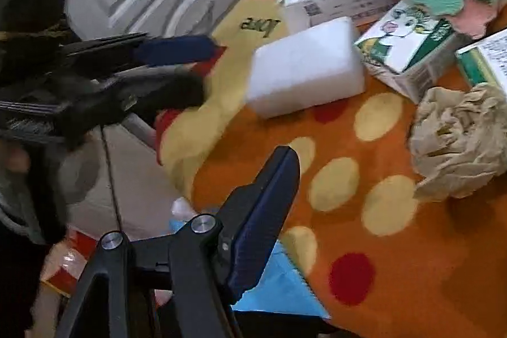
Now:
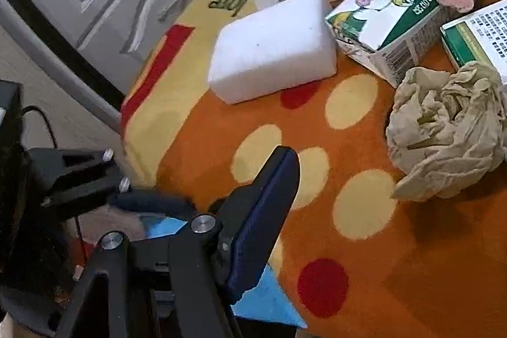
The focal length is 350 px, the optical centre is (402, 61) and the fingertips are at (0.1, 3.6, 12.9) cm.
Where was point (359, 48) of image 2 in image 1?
[384, 70]
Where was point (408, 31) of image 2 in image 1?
[428, 55]
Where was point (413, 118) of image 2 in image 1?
[432, 130]
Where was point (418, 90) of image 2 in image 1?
[437, 107]
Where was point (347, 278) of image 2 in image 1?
[373, 270]
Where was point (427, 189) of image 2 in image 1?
[443, 190]
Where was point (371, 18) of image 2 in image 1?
[396, 44]
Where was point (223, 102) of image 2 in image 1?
[259, 117]
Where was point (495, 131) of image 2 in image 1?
[501, 141]
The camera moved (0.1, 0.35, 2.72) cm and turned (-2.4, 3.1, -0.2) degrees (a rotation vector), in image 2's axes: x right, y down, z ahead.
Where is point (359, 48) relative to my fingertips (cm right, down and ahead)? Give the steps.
Same point in image 1: (384, 70)
Lens distortion: small
Without the rotation = (384, 70) rotated by (2.4, -3.1, 0.2) degrees = (365, 55)
Disparity in y = 55 − 48 = 7 px, too small to triangulate
Depth ≈ 19.0 cm
Right of the camera = (x − centre x) × depth ÷ focal length = (359 − 402) × 19.0 ÷ 350 = -2.3 cm
Down from the camera = (y − centre y) × depth ÷ focal length = (48 − 61) × 19.0 ÷ 350 = -0.7 cm
From the fingertips = (right, down, depth) − fingertips = (-2.3, -0.7, 19.0) − (0.1, 3.6, 12.9) = (-2.4, -4.3, 6.1) cm
Is that point where the fingertips would close? no
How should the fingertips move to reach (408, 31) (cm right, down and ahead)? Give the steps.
Same point in image 1: (428, 55)
Lens distortion: small
Without the rotation = (428, 55) rotated by (2.4, -3.1, 0.2) degrees = (409, 40)
Disparity in y = 40 − 31 = 9 px, too small to triangulate
Depth ≈ 18.1 cm
Right of the camera = (x − centre x) × depth ÷ focal length = (408 − 402) × 18.1 ÷ 350 = 0.3 cm
Down from the camera = (y − centre y) × depth ÷ focal length = (31 − 61) × 18.1 ÷ 350 = -1.6 cm
From the fingertips = (right, down, depth) − fingertips = (0.3, -1.6, 18.1) − (0.1, 3.6, 12.9) = (0.2, -5.2, 5.2) cm
Is that point where the fingertips would close? no
